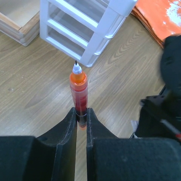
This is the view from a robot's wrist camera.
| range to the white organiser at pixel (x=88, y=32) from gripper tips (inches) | 9 |
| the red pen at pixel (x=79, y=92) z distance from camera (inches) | 4 |
